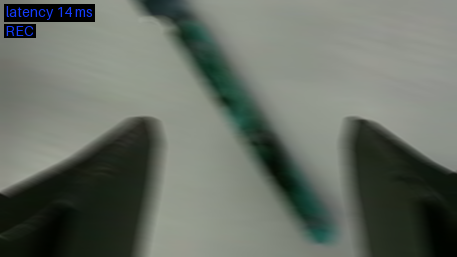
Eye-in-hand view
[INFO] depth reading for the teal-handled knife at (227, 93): 23.4 centimeters
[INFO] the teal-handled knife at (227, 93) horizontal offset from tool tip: Left: 1.0 centimeters
